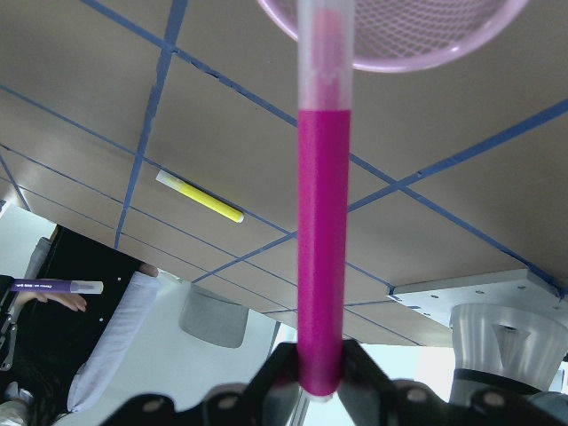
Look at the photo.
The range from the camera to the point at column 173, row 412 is 10.3 cm.
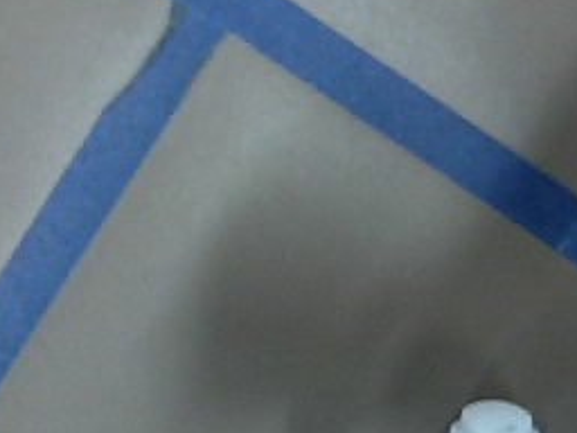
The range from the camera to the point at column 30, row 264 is 19.0 cm.
